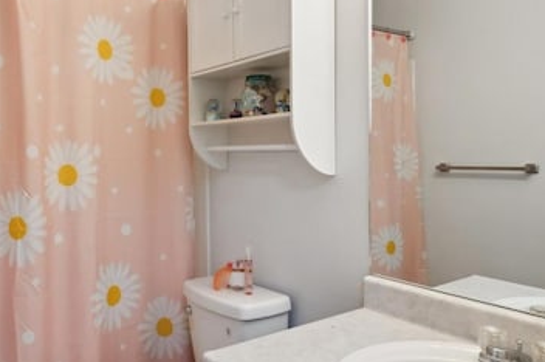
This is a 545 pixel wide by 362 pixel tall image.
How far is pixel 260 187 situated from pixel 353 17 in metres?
0.68

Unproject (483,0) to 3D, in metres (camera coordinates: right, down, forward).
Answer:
(0.49, -0.43, 1.08)

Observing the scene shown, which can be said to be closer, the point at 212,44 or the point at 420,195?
the point at 420,195

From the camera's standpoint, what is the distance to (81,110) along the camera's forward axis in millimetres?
1554

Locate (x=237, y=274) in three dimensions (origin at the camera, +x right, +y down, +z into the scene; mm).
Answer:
(-132, 331, 1620)

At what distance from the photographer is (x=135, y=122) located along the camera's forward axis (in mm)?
1705

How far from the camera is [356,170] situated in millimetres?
1336

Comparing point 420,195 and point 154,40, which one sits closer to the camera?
point 420,195

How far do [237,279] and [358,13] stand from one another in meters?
0.97

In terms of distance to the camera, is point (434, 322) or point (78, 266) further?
point (78, 266)

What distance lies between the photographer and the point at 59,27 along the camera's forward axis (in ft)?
4.94

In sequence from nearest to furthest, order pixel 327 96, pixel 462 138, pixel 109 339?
1. pixel 462 138
2. pixel 327 96
3. pixel 109 339

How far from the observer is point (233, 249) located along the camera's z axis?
6.00 ft

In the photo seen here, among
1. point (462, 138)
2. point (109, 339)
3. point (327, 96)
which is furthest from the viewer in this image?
point (109, 339)

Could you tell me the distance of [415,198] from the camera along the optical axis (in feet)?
4.09

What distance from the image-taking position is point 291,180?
1.54 m

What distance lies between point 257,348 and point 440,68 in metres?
0.81

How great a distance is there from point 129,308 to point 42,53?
997 mm

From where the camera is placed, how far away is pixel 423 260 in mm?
1228

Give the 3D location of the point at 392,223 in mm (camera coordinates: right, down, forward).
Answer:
(325, 114, 1286)

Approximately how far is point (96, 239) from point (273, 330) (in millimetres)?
716

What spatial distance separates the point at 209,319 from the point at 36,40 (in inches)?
44.8

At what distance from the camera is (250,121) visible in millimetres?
1529
